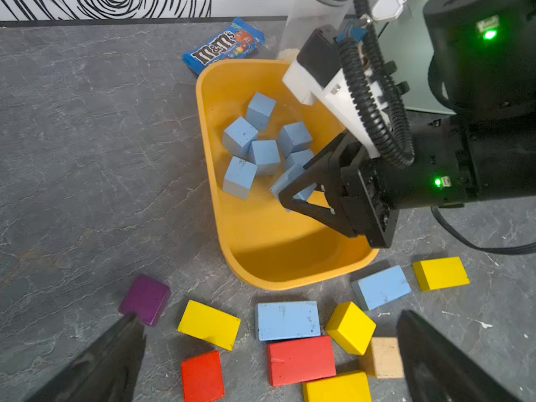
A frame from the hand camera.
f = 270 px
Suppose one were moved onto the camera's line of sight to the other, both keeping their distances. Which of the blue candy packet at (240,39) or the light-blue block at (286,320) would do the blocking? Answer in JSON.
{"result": "the light-blue block"}
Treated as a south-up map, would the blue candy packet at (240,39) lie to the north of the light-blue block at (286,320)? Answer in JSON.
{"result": "no"}
